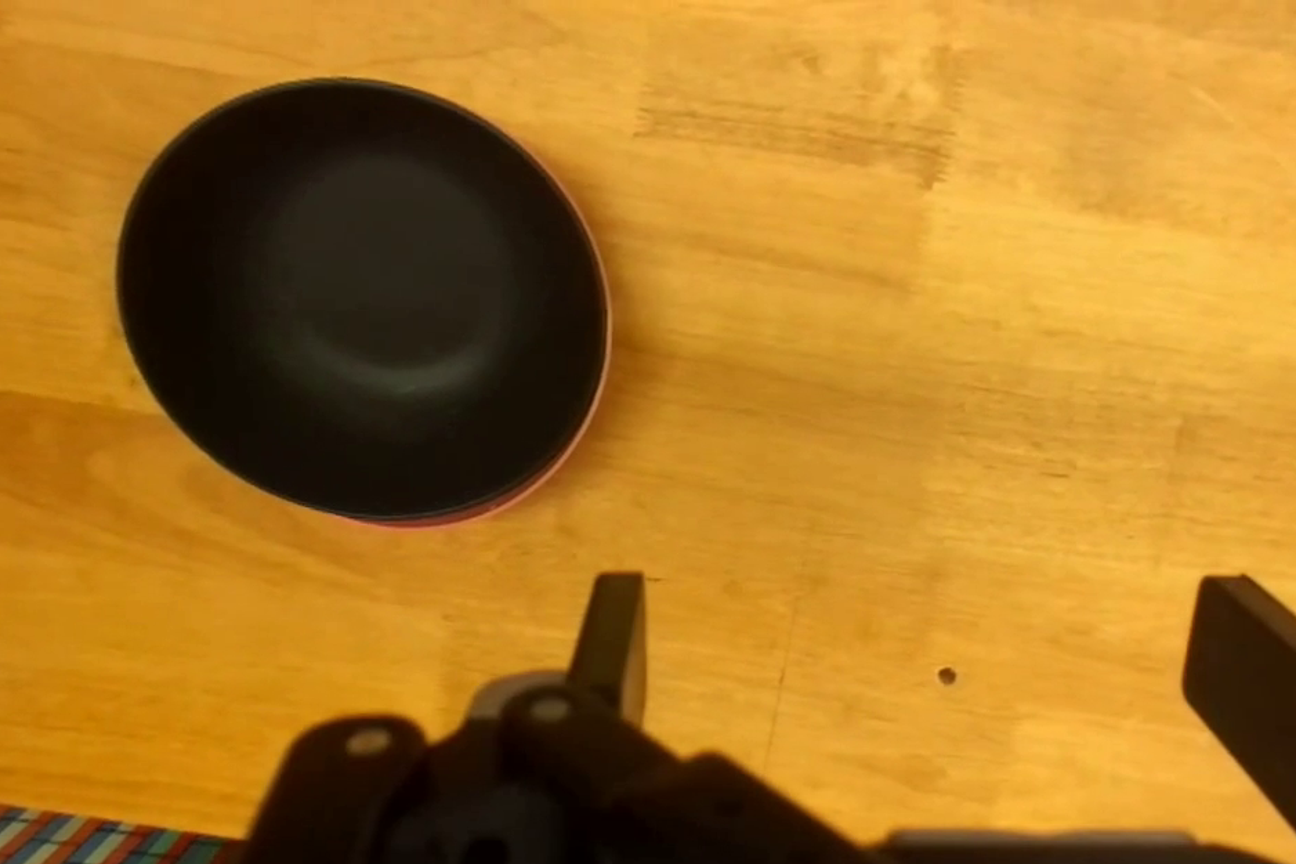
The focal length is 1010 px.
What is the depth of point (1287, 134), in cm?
43.4
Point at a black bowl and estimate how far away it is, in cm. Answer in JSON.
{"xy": [372, 275], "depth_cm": 44.7}
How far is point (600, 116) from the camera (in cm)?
43.7
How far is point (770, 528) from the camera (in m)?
0.483
